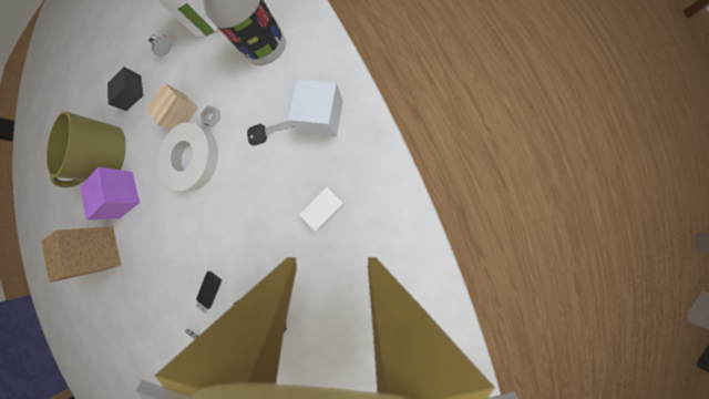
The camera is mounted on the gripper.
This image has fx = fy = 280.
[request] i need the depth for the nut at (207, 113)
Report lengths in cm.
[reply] About 25.7 cm
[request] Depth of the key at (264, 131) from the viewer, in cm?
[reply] About 25.2 cm
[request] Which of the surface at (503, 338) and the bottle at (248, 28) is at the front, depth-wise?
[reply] The bottle at (248, 28)
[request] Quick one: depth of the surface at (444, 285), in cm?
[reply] About 23.7 cm
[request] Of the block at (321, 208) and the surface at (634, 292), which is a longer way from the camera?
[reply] The surface at (634, 292)
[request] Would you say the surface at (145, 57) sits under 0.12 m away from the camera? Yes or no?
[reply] No
